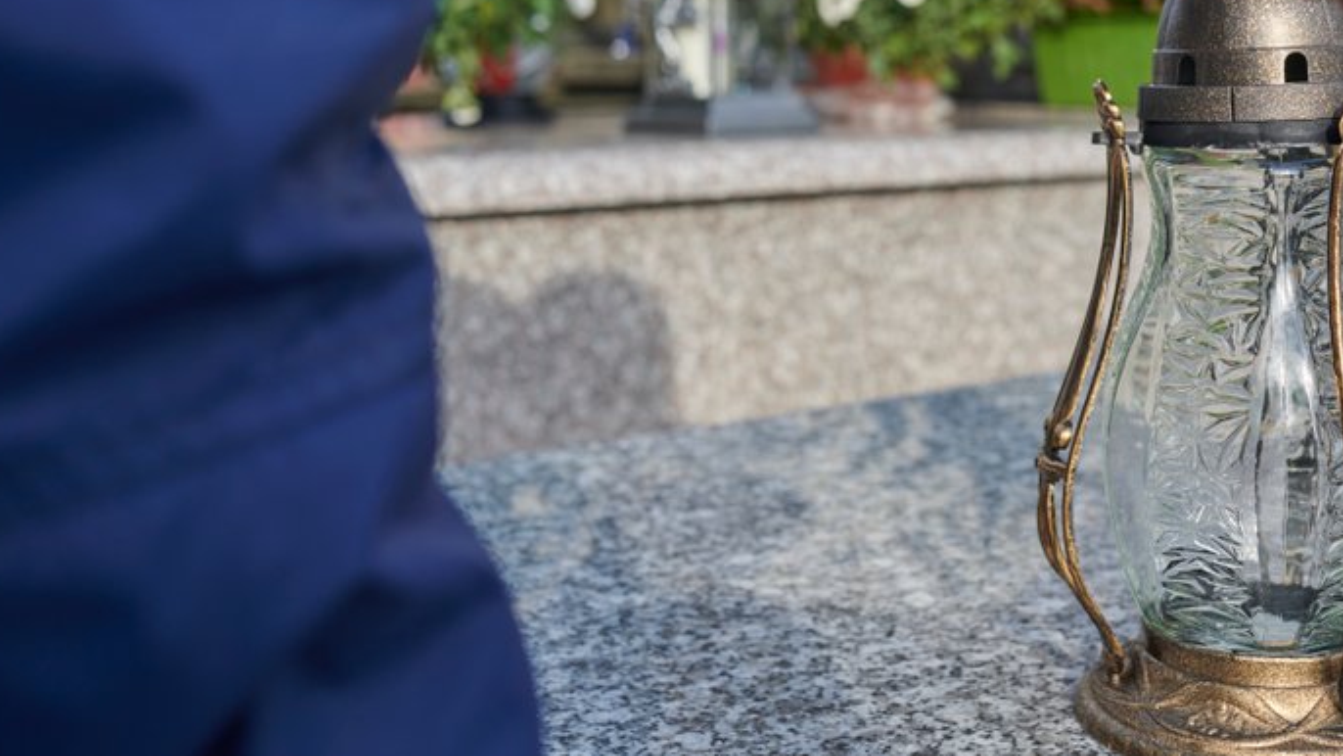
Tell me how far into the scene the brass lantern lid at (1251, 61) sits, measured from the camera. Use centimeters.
It's 95 centimeters away.
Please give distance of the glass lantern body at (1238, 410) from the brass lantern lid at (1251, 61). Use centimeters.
I'd say 14 centimeters.
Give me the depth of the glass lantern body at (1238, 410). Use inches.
That's 39 inches.
